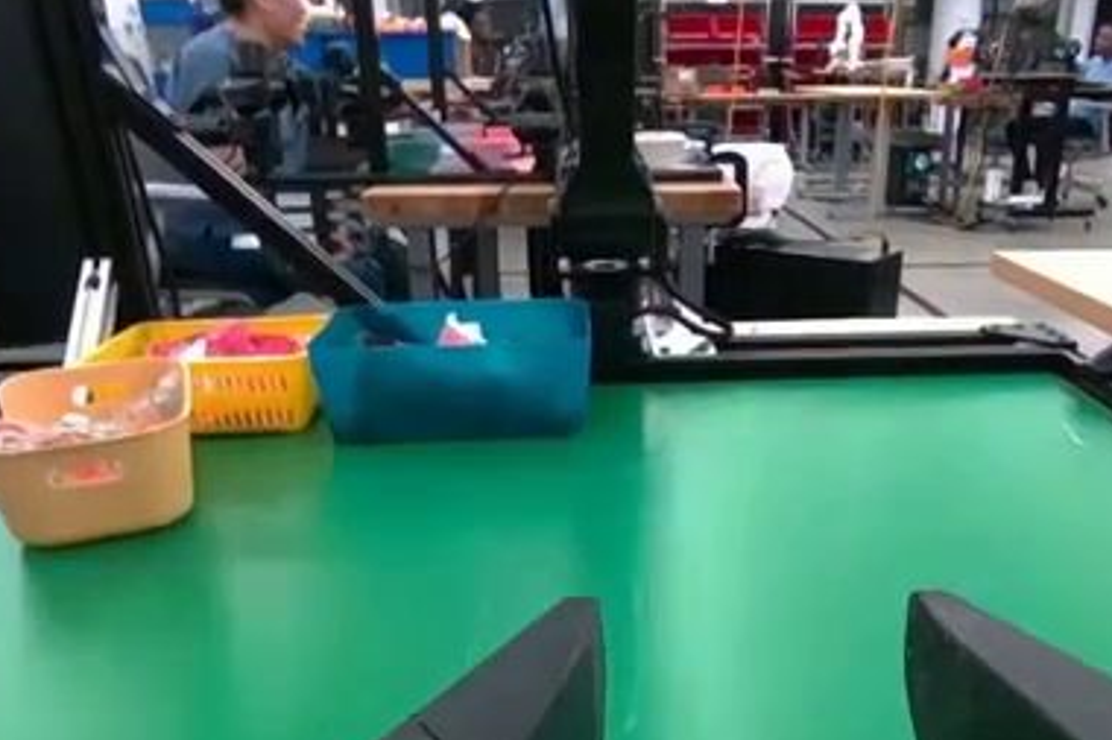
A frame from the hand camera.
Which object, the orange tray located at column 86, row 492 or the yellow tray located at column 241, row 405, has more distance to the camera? The yellow tray sits farther back.
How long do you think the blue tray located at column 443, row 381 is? It measures roughly 18.6 cm.
